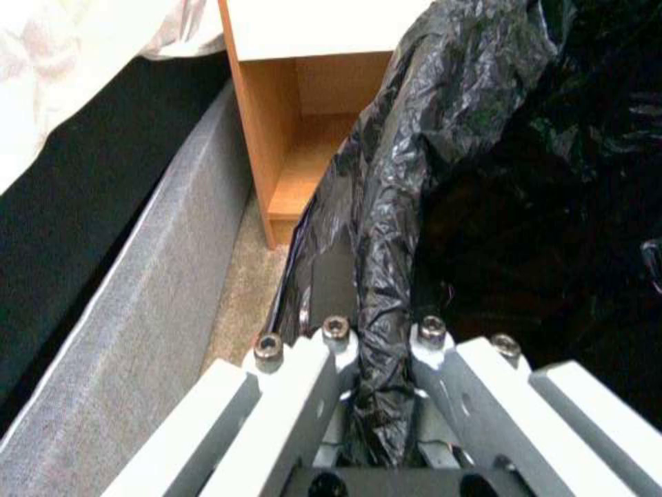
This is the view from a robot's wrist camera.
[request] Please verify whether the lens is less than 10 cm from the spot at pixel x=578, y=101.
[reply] no
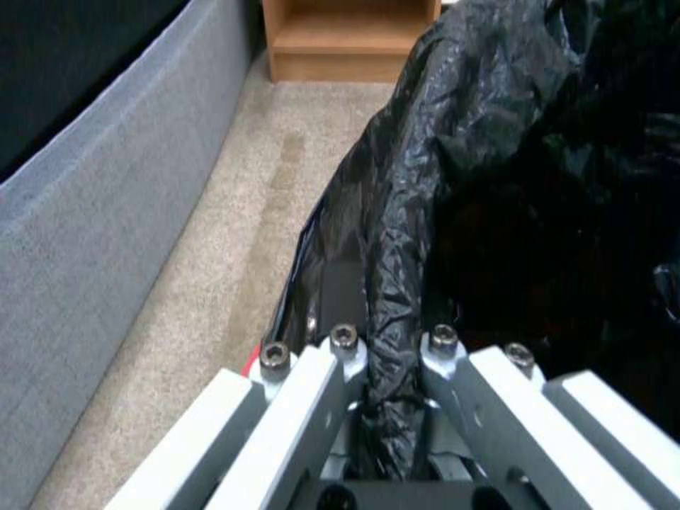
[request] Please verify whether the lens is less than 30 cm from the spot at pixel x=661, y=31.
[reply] yes
